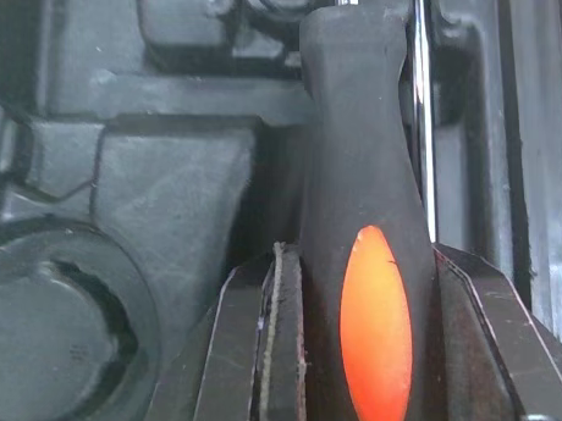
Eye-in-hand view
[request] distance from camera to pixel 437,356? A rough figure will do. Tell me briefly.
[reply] The camera sees pixel 437,356 at a depth of 8 centimeters.
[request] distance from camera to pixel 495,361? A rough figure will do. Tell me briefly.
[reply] The camera sees pixel 495,361 at a depth of 6 centimeters.
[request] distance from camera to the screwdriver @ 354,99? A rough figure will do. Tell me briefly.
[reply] The camera sees the screwdriver @ 354,99 at a depth of 9 centimeters.
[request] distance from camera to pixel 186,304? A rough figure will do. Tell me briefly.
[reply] The camera sees pixel 186,304 at a depth of 10 centimeters.
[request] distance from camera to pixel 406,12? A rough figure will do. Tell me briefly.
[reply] The camera sees pixel 406,12 at a depth of 11 centimeters.
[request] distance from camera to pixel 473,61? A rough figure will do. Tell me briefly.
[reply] The camera sees pixel 473,61 at a depth of 11 centimeters.
